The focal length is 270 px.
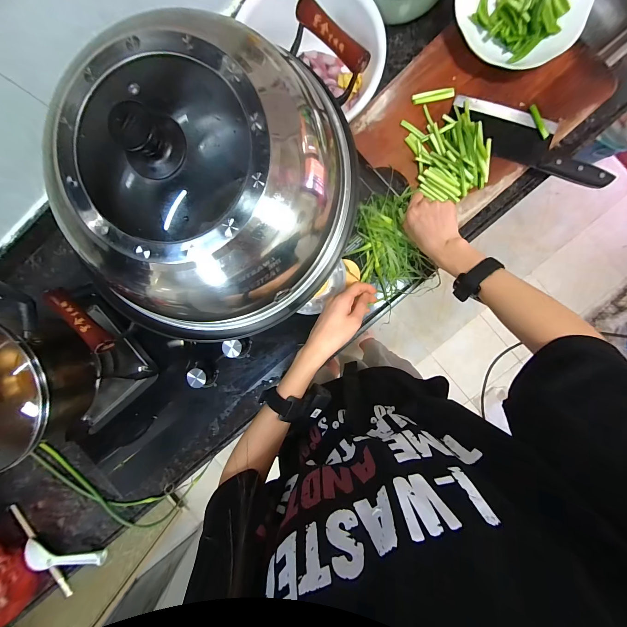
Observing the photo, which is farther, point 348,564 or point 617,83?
point 617,83

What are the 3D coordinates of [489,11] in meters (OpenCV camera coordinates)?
(0.300, -0.516, 0.467)

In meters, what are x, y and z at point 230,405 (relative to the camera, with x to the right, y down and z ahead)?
(-0.171, 0.190, 0.563)

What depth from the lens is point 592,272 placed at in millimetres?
1238

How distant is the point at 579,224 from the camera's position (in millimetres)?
1218

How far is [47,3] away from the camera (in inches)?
12.87

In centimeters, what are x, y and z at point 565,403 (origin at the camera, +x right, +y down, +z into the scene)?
(25.2, 9.0, 27.4)

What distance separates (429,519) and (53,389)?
514 millimetres

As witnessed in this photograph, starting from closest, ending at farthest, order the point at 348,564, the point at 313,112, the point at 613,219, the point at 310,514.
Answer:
the point at 348,564
the point at 310,514
the point at 313,112
the point at 613,219

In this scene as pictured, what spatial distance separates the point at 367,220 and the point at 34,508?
0.94 meters

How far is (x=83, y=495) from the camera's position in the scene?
59.0 centimetres

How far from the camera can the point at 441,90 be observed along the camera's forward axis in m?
0.48

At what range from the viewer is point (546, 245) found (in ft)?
4.05

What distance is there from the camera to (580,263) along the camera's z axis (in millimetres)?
1239

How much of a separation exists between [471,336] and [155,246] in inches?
50.69

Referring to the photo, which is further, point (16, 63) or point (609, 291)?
point (609, 291)

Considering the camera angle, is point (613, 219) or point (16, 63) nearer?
point (16, 63)

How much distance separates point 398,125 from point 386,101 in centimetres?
4.6

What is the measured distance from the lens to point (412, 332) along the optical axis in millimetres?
1264

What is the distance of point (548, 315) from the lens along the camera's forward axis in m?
0.33

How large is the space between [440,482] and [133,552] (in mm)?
1363

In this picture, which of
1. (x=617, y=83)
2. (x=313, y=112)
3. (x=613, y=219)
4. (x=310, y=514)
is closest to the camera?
(x=310, y=514)

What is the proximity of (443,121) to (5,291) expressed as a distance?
725 millimetres
